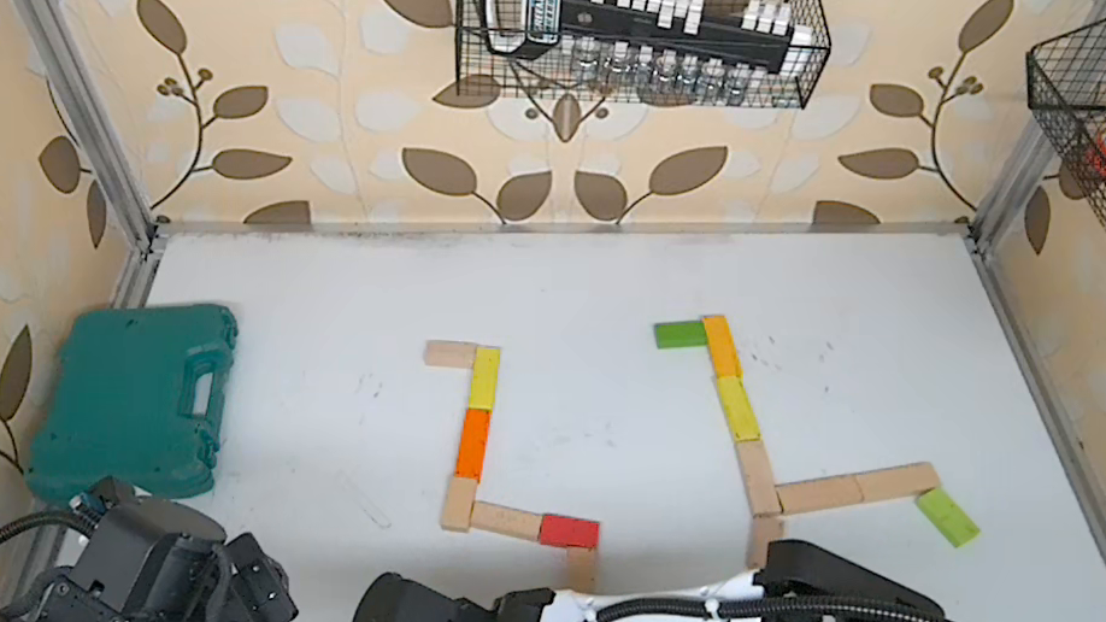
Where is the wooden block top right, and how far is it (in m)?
(816, 493), 0.966 m
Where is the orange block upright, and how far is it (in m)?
(470, 456), 0.998 m
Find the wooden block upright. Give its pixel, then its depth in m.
(901, 481), 0.978 m
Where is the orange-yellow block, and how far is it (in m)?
(719, 334), 1.101 m
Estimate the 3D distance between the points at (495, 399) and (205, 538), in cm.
59.4
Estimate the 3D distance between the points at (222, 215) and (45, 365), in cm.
32.7
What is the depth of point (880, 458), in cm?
100.1
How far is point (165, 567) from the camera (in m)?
0.471
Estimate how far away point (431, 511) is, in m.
0.962
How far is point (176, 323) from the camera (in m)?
1.064
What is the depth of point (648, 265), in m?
1.211
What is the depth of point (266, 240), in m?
1.225
